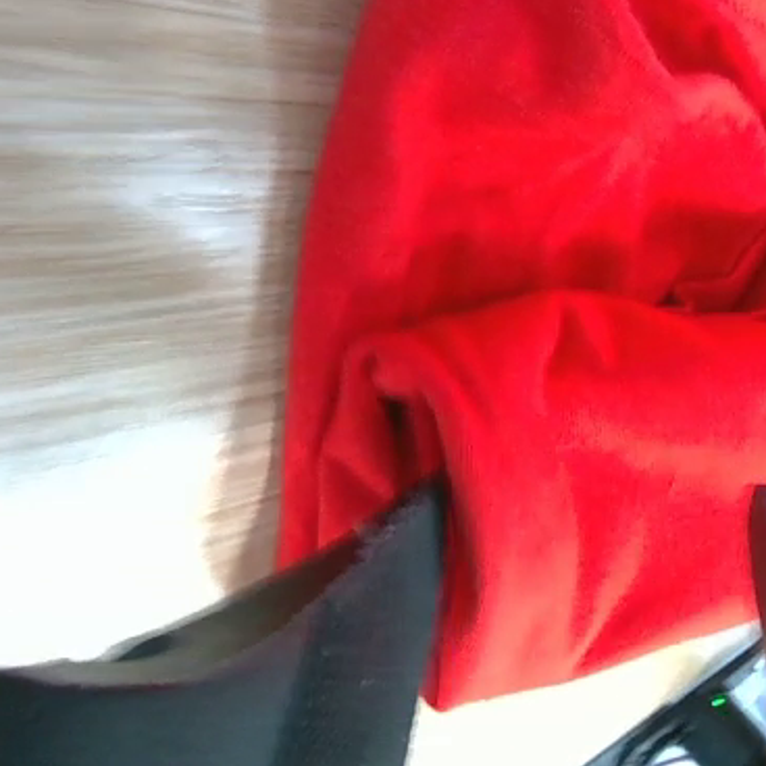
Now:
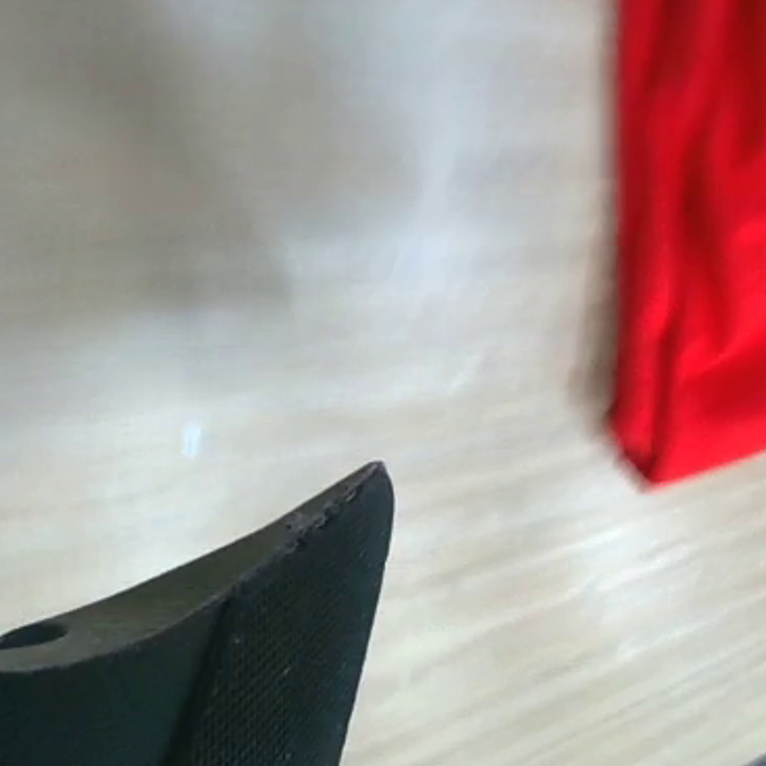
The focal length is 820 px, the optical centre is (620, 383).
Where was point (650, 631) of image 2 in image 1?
[435, 765]
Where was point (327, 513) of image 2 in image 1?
on the gripper
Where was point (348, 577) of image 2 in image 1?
on the gripper
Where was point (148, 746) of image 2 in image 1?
on the gripper
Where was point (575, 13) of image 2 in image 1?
hidden
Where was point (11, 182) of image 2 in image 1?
out of view
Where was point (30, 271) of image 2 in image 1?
out of view
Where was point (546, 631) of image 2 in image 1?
out of view
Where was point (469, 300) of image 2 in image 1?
hidden
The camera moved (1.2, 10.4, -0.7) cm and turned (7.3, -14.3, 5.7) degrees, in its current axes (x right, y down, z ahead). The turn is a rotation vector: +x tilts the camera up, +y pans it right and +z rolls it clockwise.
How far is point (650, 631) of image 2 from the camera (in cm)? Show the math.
In image 1: (435, 765)
Lens distortion: small
Corrected for the turn = (435, 765) rotated by (-7.3, 14.3, -5.7) degrees = (683, 899)
Parallax in y = 899 - 631 = 268 px
Pixels from centre = 899 - 383 = 516 px
Depth = (focal length * move down - pixels from centre * move ahead) / parallax = (820 * 10.4 - 516 * (-0.7)) / 268 = (8528 - (-361.2)) / 268 = 8889.2 / 268 = 33.2 cm
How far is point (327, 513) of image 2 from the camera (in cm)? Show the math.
In image 1: it moves with the camera, so can't triangulate
Estimated depth ~ 12.0 cm
